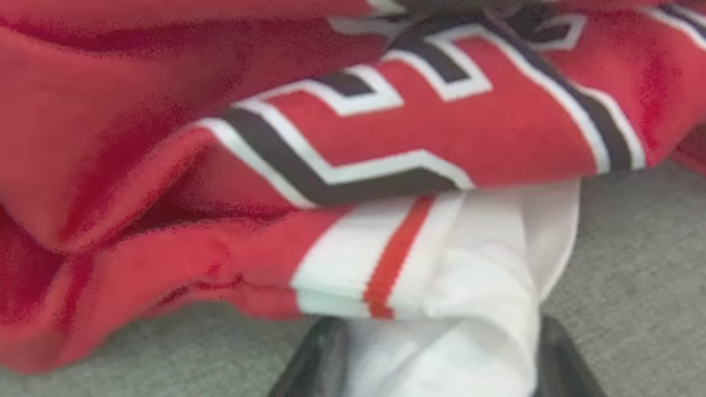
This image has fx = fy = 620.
Between the white hem located at (439, 392) and the spot at (686, 317), the object deeper in the scene is the spot at (686, 317).
Taking depth into account, the spot at (410, 351) and the white hem located at (439, 392) are 0.008 m apart.
The distance from the camera to the spot at (368, 57) is 0.098 m.
From the viewpoint of this photo, the spot at (266, 159) is 0.089 m away.
From the viewpoint of this photo, the spot at (301, 175) is 0.090 m away.
The 3D distance between the spot at (266, 159) and the spot at (150, 294) comes to 0.027 m.
